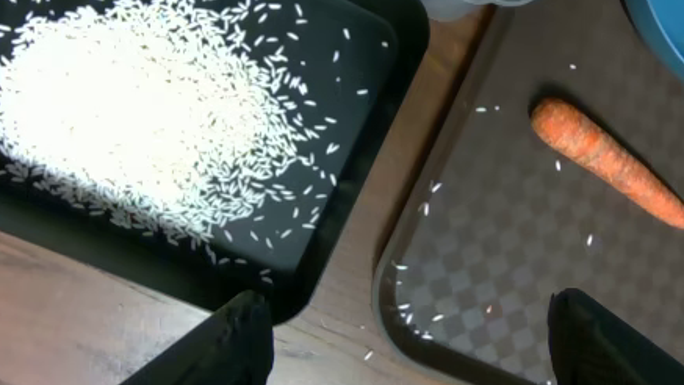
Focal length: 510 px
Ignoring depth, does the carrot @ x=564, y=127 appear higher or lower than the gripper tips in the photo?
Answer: In the photo, the carrot @ x=564, y=127 appears higher than the gripper tips.
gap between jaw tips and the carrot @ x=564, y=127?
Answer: 228 mm in a straight line.
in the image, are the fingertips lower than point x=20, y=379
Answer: No.
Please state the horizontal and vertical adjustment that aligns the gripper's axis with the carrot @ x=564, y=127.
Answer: To line the gripper up with the carrot @ x=564, y=127 in its own frame, it should move 94 mm to the right and 54 mm down.
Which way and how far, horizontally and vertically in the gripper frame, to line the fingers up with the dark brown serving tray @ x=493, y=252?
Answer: Shift 54 mm to the right and 128 mm down.
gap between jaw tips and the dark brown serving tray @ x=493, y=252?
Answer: 226 mm in a straight line.
